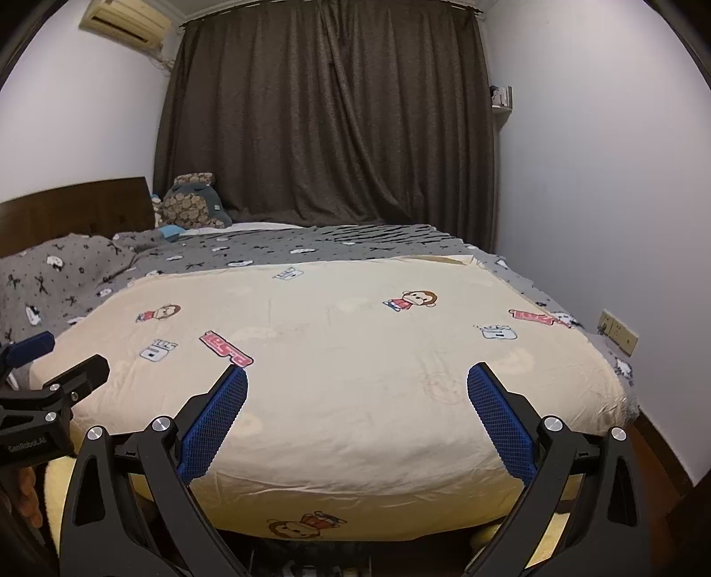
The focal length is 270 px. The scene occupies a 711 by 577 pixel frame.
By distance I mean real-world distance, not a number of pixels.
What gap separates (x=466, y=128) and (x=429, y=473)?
202.1cm

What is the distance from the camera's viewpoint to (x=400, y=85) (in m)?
1.45

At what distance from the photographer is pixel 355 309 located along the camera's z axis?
0.53 metres

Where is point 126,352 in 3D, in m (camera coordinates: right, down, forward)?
(-0.419, 0.111, 0.362)

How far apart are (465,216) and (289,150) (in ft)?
4.24

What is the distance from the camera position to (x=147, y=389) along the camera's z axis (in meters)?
0.29

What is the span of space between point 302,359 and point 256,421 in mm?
126

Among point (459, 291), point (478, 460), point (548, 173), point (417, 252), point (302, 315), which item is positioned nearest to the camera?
point (478, 460)

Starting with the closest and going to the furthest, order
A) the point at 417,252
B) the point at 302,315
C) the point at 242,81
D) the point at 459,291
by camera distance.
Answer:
1. the point at 302,315
2. the point at 459,291
3. the point at 417,252
4. the point at 242,81

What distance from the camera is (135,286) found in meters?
0.68

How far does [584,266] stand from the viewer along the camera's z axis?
1.04m

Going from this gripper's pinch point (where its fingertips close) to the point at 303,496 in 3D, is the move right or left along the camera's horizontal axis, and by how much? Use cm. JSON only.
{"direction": "left", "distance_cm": 5.7}

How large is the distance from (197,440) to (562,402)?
0.39 meters

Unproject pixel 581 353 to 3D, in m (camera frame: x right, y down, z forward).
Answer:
(0.372, 0.102, 0.329)

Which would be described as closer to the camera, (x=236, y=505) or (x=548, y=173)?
(x=236, y=505)

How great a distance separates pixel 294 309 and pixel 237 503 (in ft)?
1.23

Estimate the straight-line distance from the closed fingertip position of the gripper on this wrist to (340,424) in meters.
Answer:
0.18

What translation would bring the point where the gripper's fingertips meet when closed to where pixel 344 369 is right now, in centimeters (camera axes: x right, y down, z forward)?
(-1.6, 6.8, 23.4)

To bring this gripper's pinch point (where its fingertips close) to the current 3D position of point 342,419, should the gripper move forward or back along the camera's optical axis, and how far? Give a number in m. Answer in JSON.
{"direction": "forward", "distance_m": 0.149}

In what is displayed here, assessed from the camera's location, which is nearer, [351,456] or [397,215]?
[351,456]

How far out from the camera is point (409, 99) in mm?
1502

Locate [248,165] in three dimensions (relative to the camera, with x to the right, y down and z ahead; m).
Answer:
(-0.735, -0.875, 1.645)

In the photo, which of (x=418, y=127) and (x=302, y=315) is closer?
(x=302, y=315)

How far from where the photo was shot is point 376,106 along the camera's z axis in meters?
1.52

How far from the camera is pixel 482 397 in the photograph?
0.10m

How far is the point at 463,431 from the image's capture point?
25.2 cm

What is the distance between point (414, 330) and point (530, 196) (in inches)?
61.88
